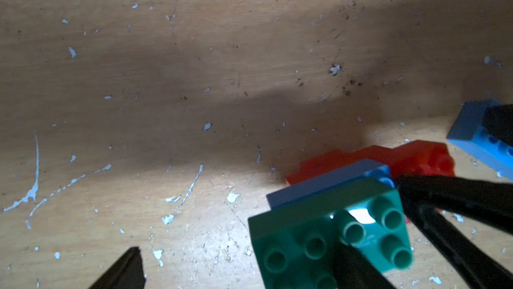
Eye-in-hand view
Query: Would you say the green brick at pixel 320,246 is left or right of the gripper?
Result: right
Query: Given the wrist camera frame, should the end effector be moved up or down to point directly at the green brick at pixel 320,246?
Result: up
